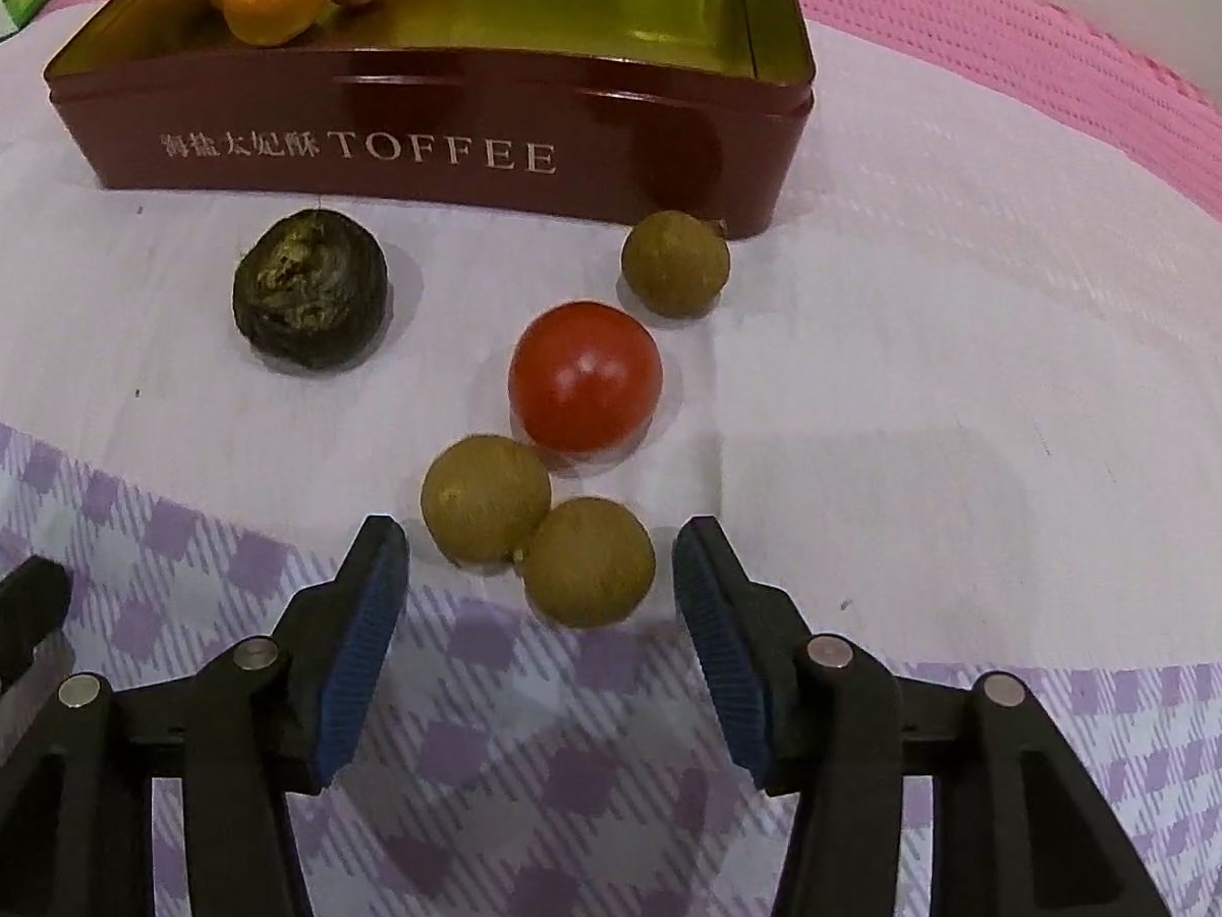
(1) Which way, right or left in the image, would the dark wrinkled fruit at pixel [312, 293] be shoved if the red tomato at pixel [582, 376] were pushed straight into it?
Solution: left
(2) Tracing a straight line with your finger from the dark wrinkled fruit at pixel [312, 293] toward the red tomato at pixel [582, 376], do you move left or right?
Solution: right
